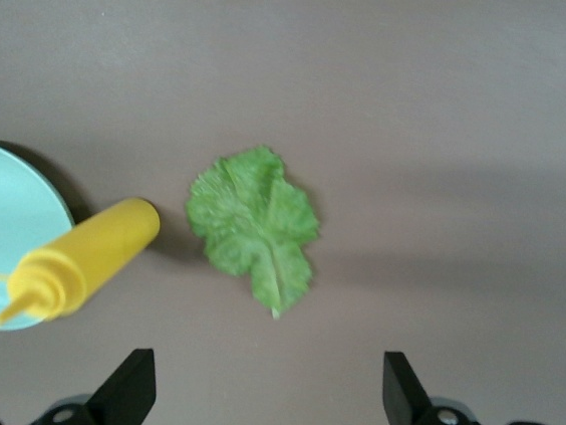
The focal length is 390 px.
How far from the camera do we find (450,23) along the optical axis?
1.024 feet

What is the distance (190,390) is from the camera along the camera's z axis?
443mm

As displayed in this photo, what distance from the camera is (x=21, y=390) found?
0.467m

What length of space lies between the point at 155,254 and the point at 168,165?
0.309ft

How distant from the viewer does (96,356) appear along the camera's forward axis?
1.451 feet

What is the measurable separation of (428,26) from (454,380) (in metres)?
0.352

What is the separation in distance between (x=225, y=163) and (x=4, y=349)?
0.349m

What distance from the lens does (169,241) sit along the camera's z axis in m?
0.392

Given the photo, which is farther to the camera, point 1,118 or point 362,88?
point 1,118

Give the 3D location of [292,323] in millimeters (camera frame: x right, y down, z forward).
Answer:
(10, 116, 405)

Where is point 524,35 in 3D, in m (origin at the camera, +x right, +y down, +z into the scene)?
(0.197, -0.145, 0.309)

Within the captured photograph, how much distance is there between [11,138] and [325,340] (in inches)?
14.45

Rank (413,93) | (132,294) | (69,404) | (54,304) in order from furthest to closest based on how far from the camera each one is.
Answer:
(132,294)
(413,93)
(54,304)
(69,404)

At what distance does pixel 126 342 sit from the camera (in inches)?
17.04

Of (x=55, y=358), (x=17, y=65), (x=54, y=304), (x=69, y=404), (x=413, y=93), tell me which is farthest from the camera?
(x=55, y=358)

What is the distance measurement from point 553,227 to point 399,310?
164 millimetres

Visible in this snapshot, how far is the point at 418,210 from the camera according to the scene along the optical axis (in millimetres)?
358

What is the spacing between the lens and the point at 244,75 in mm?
339

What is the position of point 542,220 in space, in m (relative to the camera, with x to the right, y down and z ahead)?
(0.242, 0.007, 0.350)

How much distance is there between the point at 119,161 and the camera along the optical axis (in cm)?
37.3

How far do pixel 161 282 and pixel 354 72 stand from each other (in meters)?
0.279

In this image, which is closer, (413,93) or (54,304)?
(54,304)
